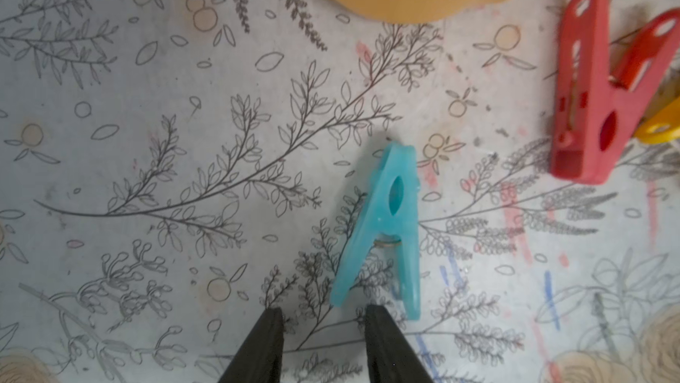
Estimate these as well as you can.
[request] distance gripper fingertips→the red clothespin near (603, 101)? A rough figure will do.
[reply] It's 11 cm.
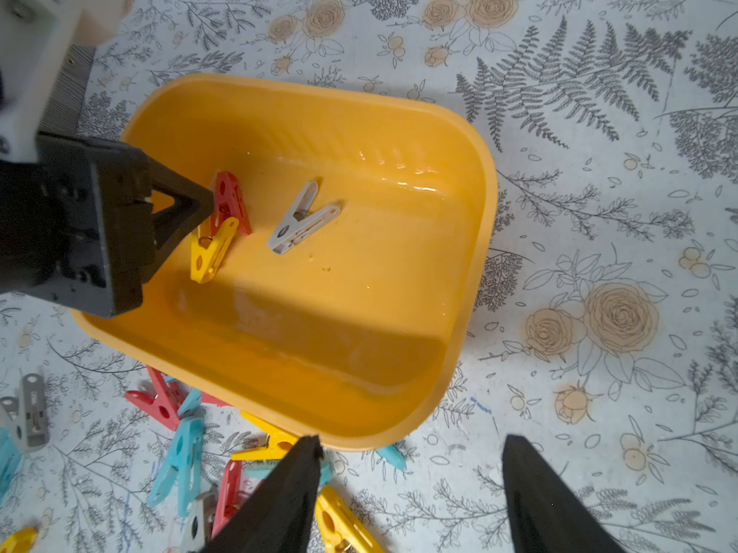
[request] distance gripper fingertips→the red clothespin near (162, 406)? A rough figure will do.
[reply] It's 22 cm.
